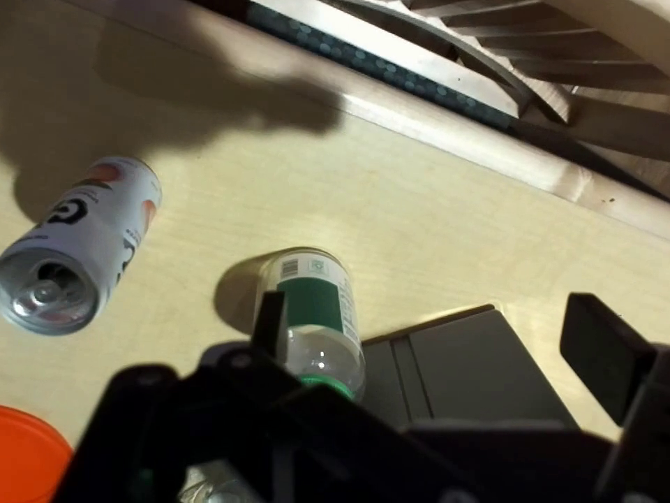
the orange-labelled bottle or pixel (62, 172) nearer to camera Orange-labelled bottle not found.
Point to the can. (76, 245)
